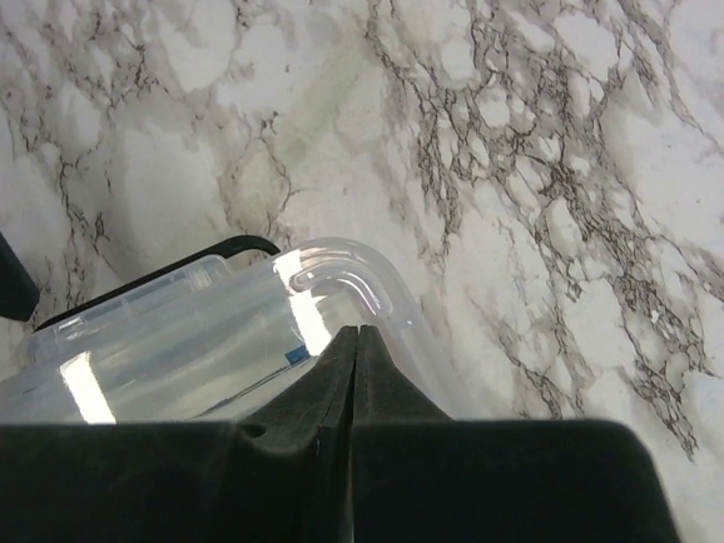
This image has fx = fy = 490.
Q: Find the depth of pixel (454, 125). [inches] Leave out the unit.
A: 12.8
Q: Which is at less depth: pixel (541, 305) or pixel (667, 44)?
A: pixel (541, 305)
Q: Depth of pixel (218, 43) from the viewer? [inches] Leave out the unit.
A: 12.4
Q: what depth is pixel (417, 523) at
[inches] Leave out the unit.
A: 1.2
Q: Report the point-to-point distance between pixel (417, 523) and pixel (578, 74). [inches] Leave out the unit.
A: 15.1
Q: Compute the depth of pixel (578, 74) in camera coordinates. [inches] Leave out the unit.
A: 13.6
